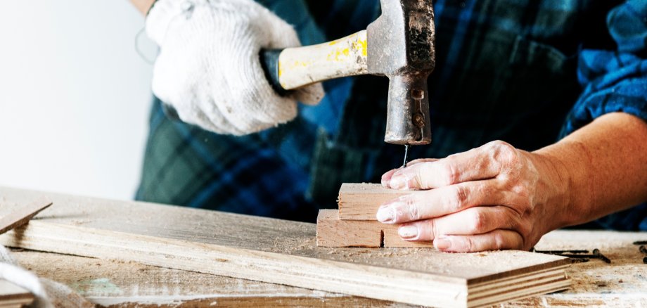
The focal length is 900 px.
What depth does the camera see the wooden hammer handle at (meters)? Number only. 0.834
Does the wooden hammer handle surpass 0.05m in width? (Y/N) N
